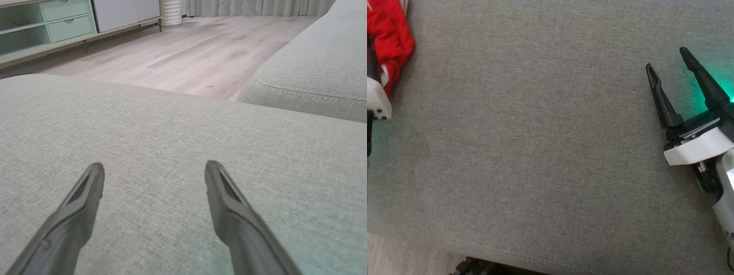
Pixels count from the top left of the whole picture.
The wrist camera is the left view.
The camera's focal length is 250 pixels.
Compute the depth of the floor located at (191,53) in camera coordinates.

1938 millimeters

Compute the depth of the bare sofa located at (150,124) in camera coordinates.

203 millimeters

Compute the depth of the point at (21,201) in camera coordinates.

128 millimeters

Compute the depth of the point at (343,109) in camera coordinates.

351 millimeters

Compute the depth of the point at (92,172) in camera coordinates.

94 millimeters

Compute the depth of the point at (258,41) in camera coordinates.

2076 millimeters

